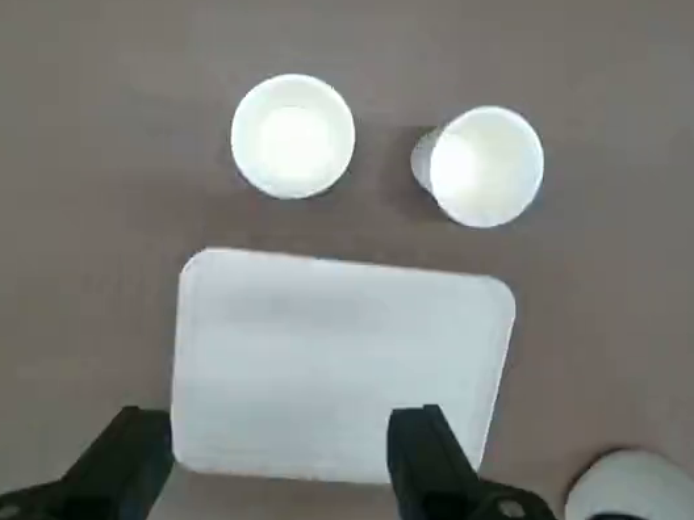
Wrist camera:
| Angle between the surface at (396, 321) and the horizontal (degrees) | 0 |
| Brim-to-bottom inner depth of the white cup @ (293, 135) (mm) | 97 |
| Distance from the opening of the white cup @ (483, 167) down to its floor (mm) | 104 |
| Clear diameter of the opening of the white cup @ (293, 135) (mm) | 72 |
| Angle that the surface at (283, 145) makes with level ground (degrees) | 1 |
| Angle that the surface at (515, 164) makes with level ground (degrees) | 87 |
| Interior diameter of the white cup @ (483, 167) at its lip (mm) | 71 |
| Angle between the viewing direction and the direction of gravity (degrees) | 15 |
